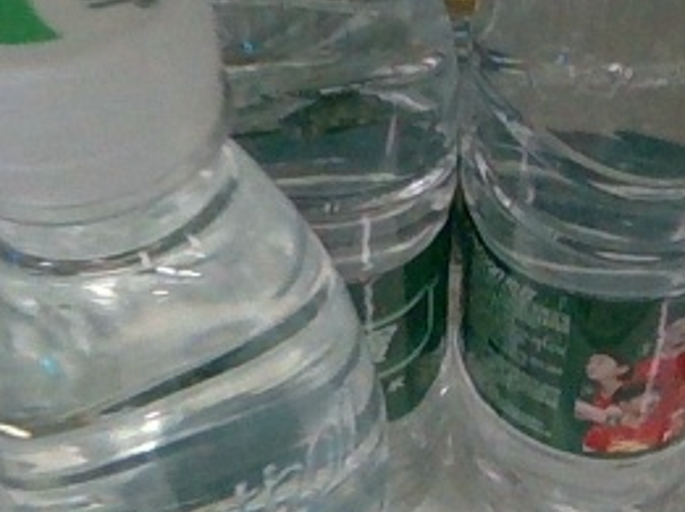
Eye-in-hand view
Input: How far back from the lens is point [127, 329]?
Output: roughly 125 millimeters
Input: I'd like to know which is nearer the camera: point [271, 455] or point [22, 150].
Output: point [22, 150]
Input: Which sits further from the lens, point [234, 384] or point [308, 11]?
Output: point [308, 11]
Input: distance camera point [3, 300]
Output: roughly 125 millimeters
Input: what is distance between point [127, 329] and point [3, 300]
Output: roughly 16 millimeters
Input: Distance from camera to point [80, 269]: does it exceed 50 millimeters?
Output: yes
